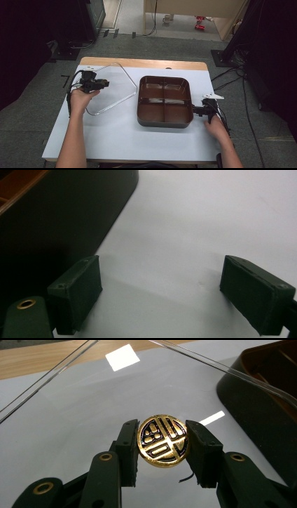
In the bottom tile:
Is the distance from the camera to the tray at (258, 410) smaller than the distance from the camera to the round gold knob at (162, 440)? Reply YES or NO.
NO
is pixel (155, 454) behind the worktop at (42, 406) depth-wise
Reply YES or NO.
NO
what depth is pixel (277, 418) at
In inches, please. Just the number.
7.2
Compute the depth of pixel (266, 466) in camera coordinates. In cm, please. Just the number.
20.7
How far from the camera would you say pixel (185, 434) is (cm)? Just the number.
9.5
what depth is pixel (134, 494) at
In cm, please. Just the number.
16.5
